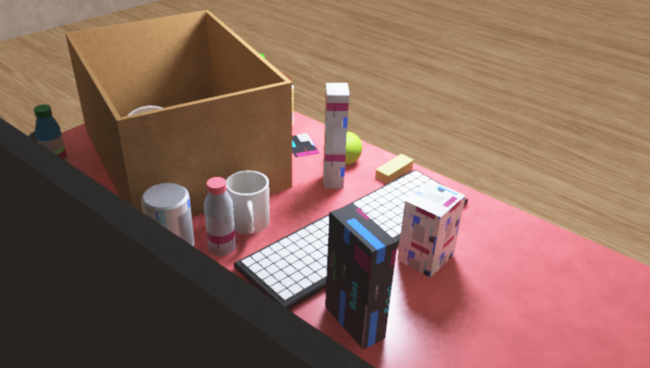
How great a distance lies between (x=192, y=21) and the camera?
4.436ft

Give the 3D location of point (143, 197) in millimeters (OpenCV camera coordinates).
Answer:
(-284, 21, 981)

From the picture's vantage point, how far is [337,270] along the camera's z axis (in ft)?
2.880

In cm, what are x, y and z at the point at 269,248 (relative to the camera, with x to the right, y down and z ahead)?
(-9.0, 10.6, 103.2)

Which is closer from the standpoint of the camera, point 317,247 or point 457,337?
point 457,337

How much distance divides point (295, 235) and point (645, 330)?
0.548 metres

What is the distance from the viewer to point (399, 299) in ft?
3.182

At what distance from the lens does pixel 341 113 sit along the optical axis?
3.662ft

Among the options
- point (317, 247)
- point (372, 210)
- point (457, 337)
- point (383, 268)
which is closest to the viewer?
point (383, 268)

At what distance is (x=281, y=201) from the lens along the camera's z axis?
1.170 metres

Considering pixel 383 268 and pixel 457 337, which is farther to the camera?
pixel 457 337

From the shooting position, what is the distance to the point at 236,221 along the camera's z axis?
1.077 meters

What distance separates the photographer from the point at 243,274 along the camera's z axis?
39.21 inches

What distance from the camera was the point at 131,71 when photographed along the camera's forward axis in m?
1.339

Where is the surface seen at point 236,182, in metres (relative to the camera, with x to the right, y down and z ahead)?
(-0.154, -0.003, 1.100)

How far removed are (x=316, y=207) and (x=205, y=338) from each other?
797mm

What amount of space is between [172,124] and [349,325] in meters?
0.422

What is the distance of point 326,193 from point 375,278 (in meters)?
0.397

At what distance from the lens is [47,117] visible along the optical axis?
1146 millimetres

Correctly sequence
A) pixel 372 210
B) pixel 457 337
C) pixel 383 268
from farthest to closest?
pixel 372 210, pixel 457 337, pixel 383 268

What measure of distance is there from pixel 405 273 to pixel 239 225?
0.291 m

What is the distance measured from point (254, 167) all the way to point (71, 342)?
61.4 cm
